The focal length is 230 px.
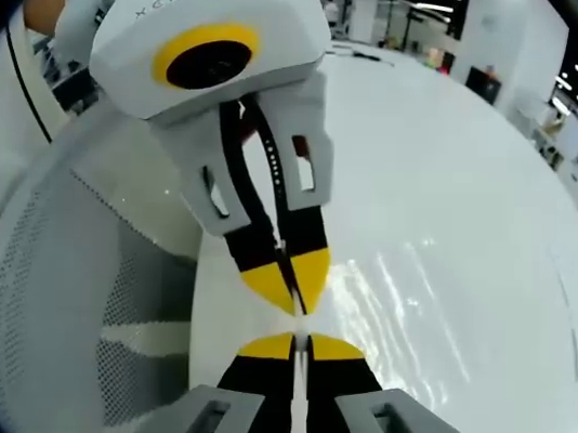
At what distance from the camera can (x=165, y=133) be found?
0.276 ft

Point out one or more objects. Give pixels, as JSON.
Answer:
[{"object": "mesh chair", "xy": [70, 314]}]

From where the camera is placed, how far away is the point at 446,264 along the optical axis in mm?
203

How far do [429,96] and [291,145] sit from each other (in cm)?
63.5

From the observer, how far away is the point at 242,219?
0.114 metres

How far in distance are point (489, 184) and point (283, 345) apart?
425mm

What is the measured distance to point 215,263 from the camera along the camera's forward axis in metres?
0.204

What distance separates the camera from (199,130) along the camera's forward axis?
0.288 feet

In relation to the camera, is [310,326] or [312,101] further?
[310,326]

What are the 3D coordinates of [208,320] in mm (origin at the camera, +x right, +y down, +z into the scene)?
(-69, 88, 172)

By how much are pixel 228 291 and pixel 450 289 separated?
0.221 m

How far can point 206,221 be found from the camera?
11.1 centimetres

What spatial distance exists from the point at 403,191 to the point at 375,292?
0.143m

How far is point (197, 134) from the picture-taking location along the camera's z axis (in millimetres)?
89

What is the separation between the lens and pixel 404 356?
0.499ft

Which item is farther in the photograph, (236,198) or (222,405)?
(236,198)

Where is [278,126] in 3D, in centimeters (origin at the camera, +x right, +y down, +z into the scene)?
(-0.5, -3.8, 9.2)

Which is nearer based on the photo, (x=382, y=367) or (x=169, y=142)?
(x=169, y=142)
